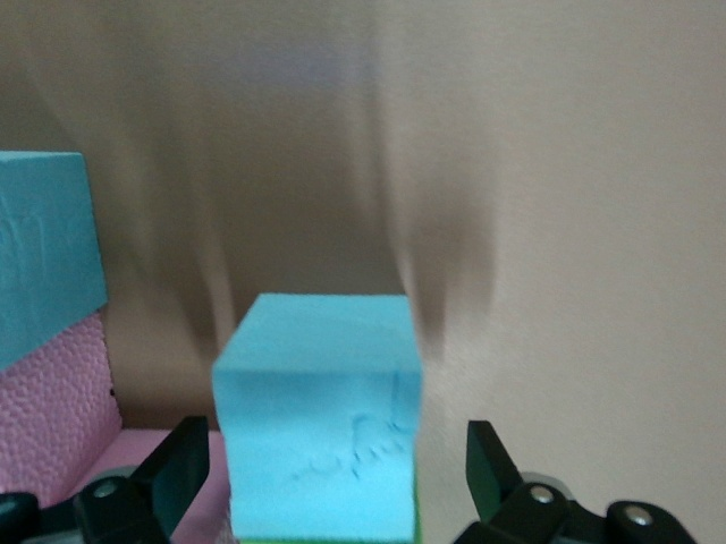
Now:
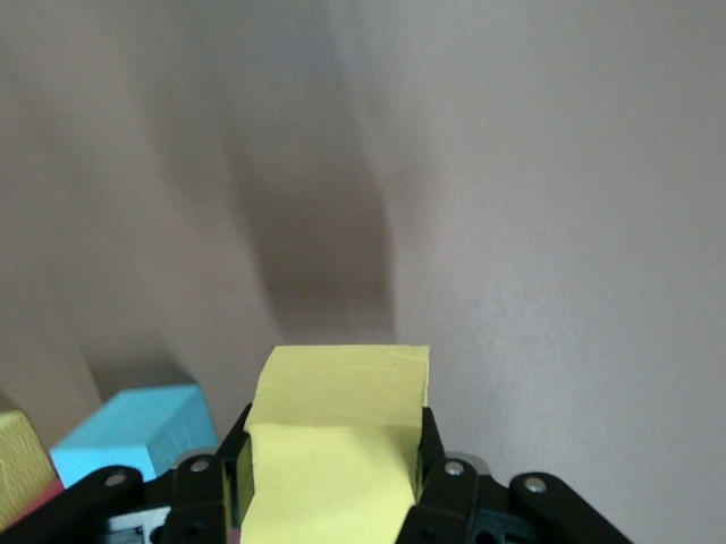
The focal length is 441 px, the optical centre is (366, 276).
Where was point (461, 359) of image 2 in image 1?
[543, 159]
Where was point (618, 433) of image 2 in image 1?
out of view
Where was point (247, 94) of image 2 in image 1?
out of view
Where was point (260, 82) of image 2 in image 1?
out of view
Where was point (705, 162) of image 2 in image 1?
out of view
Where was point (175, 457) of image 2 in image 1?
[1, 236]
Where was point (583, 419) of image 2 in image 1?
[695, 288]
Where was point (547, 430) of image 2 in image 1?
[640, 299]
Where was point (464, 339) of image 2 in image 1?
[557, 122]
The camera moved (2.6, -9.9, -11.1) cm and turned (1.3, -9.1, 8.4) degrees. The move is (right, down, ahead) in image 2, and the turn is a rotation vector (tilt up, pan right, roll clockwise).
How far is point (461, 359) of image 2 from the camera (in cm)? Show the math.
Match in image 1: (543, 159)
Lens distortion: small
With the camera's turn undone = (543, 159) rotated by (-1.3, 9.1, -8.4) degrees = (608, 129)
Shift in y = 129 − 359 = -230 px
Pixels from centre = 129 − 276 = -147 px
Depth = (focal length × move down − pixels from centre × move ahead) / shift = (441 × (-9.9) − (-147) × (-11.1)) / (-230) = (-4365.9 − 1631.7) / (-230) = -5997.6 / (-230) = 26.1 cm
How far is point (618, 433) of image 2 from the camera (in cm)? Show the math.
Match in image 1: out of view, so can't triangulate
Depth by eye ≈ 26.1 cm
